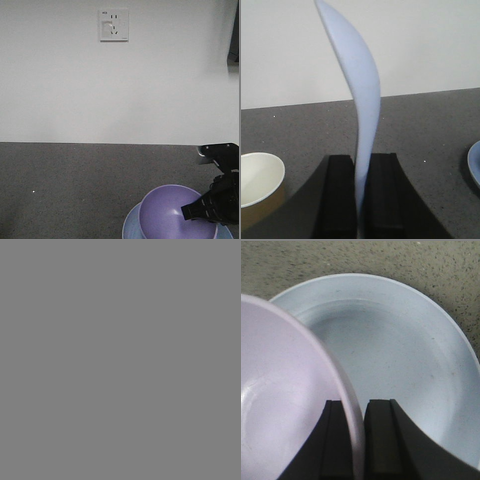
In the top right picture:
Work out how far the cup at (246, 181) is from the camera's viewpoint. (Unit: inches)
Approximately 14.0 in.

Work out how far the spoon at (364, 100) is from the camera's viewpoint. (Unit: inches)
Approximately 3.5 in.

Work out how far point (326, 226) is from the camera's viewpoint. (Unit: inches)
Approximately 2.9 in.

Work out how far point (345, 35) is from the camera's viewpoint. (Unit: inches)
Approximately 3.5 in.

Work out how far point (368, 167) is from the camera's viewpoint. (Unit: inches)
Approximately 3.9 in.

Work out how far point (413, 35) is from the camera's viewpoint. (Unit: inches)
Approximately 26.5 in.

